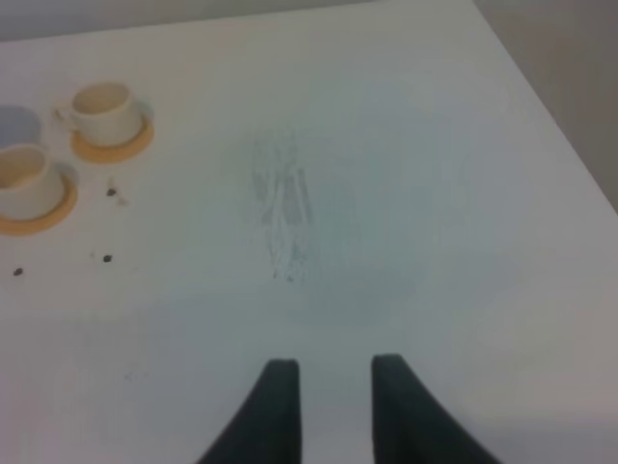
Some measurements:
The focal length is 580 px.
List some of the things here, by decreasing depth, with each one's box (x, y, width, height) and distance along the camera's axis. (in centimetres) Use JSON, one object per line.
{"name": "round wooden coaster", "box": [71, 117, 83, 46], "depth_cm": 52.5}
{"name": "white cup", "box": [54, 82, 89, 65], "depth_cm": 49.4}
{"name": "round wooden coaster", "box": [0, 175, 77, 62], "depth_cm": 47.5}
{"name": "white cup", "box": [0, 144, 65, 76], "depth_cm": 44.4}

